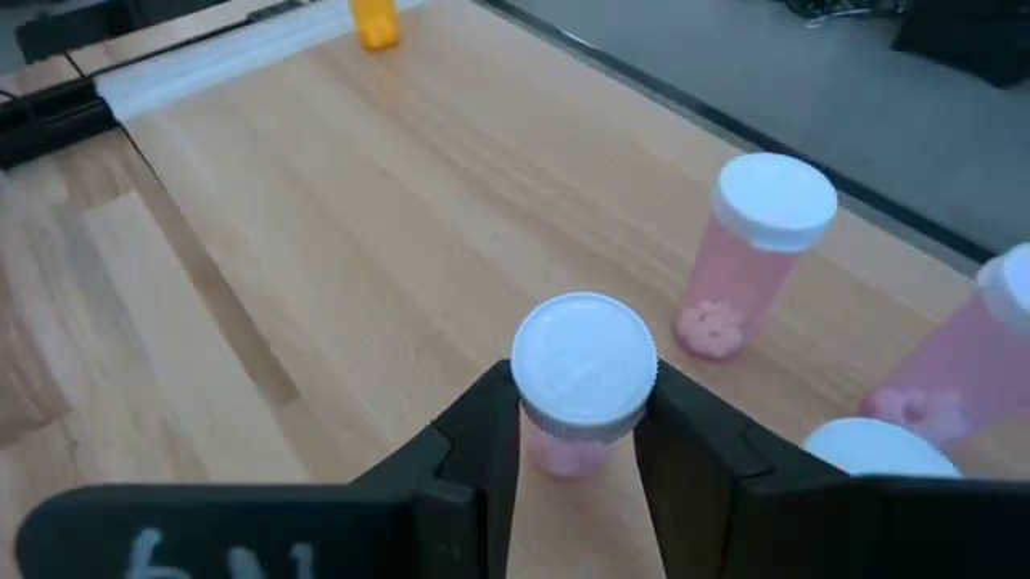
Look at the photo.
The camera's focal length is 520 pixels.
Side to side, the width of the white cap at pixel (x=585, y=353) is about 26 millimeters.
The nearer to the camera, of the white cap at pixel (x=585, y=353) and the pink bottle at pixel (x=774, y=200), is the white cap.
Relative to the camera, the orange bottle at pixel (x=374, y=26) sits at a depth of 274 millimeters.
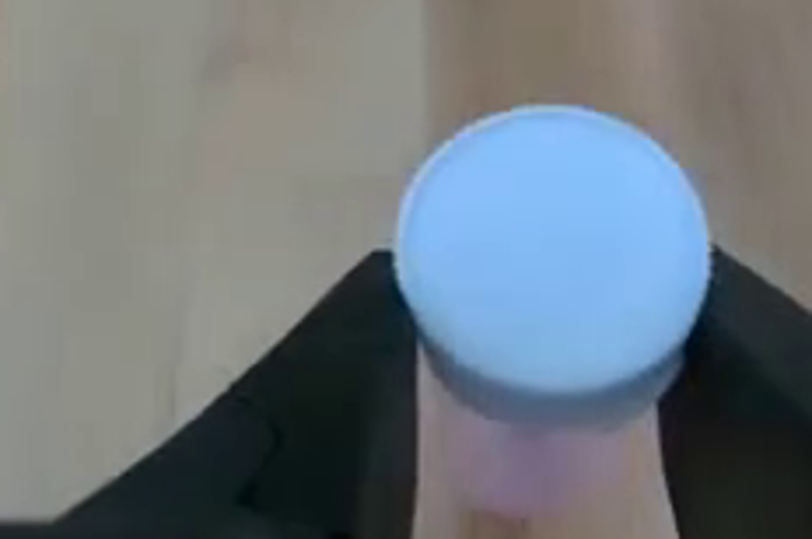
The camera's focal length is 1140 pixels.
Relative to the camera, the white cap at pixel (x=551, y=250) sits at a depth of 99 millimeters.
